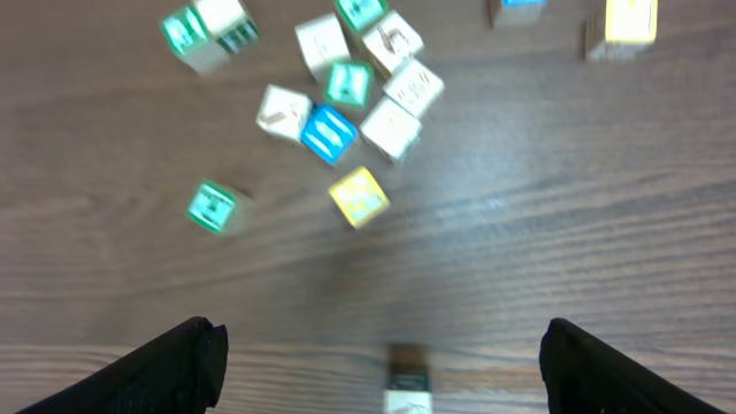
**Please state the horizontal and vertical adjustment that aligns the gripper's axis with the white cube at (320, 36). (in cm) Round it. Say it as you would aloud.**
Left three centimetres and up seven centimetres.

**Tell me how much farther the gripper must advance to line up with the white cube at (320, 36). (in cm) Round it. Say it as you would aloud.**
Twenty-one centimetres.

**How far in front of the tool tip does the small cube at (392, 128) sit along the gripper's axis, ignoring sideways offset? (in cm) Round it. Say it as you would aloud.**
Eighteen centimetres.

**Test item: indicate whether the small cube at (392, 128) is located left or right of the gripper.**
Right.

